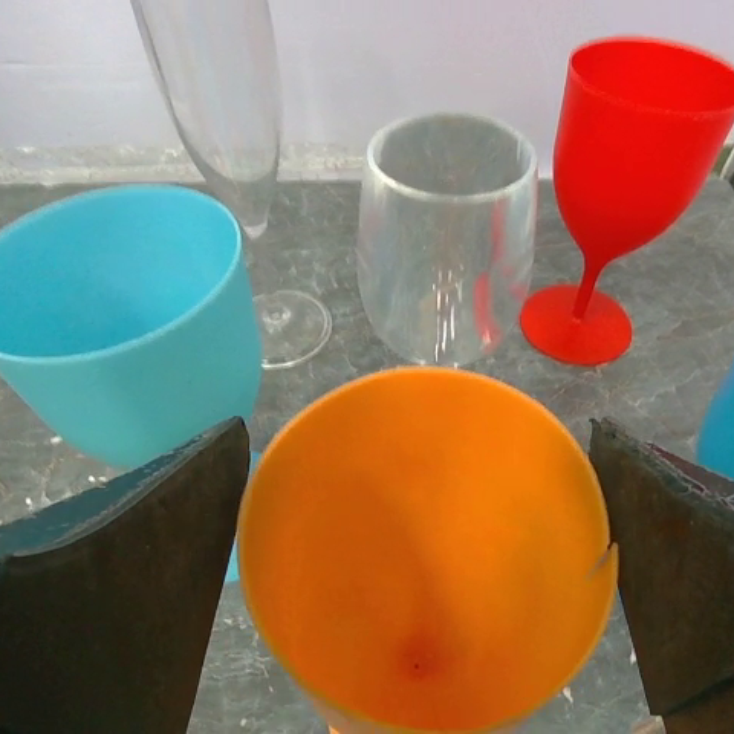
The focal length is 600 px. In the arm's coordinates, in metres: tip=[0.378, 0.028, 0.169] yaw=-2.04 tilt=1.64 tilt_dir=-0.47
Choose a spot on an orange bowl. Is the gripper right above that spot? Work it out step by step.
Orange bowl: pixel (425, 534)
Spot straight below the gripper: (415, 481)
Error right in the picture ≈ 0.004 m
Error up in the picture ≈ -0.005 m
Picture right, in the arm's axes = (cos(yaw), sin(yaw)) = (cos(-2.04), sin(-2.04)) = (-0.452, -0.892)
Picture up, in the arm's axes = (-sin(yaw), cos(yaw)) = (0.892, -0.452)
Move = error right × picture right + error up × picture up = 0.004 × (-0.452, -0.892) + (-0.005) × (0.892, -0.452) = (-0.006, -0.001) m
New position = tip + move = (0.378, 0.028) + (-0.006, -0.001) = (0.372, 0.027) m
Distance to move = √((-0.006)² + (-0.001)²) = 0.006 m
Lined up (within 0.02 m)? 0.006 < 0.02, so yes
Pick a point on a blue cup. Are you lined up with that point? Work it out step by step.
Blue cup: pixel (106, 305)
Spot straight below the gripper: (415, 481)
Error right in the picture ≈ -0.118 m
Error up in the picture ≈ 0.084 m
Picture right, in the arm's axes = (cos(yaw), sin(yaw)) = (cos(-2.04), sin(-2.04)) = (-0.452, -0.892)
Picture up, in the arm's axes = (-sin(yaw), cos(yaw)) = (0.892, -0.452)
Move = error right × picture right + error up × picture up = -0.118 × (-0.452, -0.892) + 0.084 × (0.892, -0.452) = (0.128, 0.067) m
New position = tip + move = (0.378, 0.028) + (0.128, 0.067) = (0.506, 0.095) m
Distance to move = √(0.128² + 0.067²) = 0.144 m
Lined up (within 0.02 m)? 0.144 ≥ 0.02, so no
